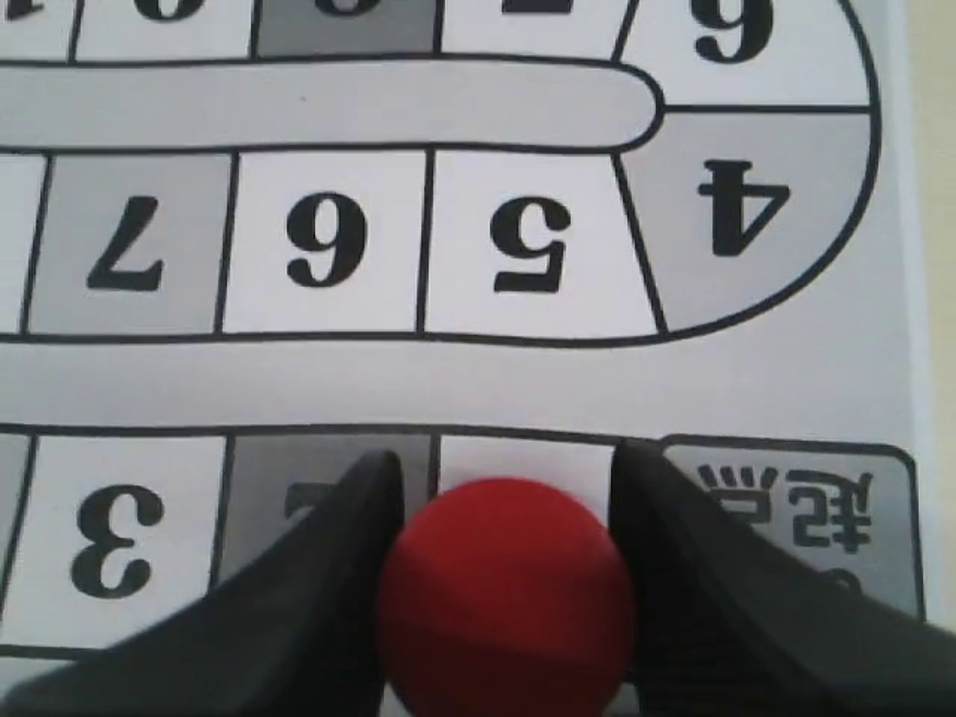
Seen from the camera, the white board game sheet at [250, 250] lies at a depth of 174 millimetres.
